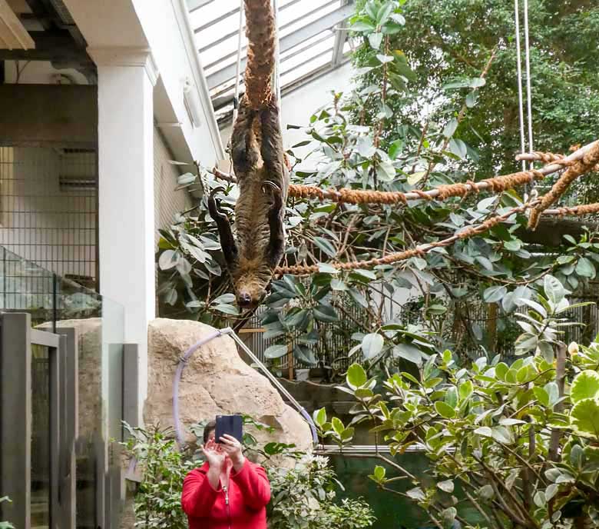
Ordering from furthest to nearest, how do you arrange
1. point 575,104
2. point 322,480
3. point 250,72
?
point 575,104 → point 322,480 → point 250,72

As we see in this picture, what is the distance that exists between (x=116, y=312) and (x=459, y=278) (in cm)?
324

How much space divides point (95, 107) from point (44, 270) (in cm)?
264

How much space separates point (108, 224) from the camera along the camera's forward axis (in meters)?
3.93

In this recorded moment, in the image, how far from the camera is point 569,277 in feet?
17.6

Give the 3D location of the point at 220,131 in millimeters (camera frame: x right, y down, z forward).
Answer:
(-1090, -1845, 10625)

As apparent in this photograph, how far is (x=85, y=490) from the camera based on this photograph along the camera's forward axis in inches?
116

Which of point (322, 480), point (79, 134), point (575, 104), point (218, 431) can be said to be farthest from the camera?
point (575, 104)

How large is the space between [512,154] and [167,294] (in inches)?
170

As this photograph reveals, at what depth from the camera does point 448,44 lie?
7992 mm

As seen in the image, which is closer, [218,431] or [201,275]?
[218,431]

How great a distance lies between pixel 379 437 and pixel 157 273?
2009 millimetres

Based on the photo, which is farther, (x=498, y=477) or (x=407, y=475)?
(x=407, y=475)

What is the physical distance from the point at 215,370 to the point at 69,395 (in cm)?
138

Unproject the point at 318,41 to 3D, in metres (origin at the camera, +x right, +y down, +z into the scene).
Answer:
(0.23, -2.67, 9.23)

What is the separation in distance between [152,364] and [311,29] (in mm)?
5281

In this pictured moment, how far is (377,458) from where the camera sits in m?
4.61

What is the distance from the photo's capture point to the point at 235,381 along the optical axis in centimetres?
402

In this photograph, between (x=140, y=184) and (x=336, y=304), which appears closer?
(x=140, y=184)

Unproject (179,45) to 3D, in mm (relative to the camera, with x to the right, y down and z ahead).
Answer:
(-863, -1570, 5512)

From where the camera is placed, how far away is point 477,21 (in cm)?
788

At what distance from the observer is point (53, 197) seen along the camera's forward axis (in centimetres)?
551

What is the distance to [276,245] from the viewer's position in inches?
59.0
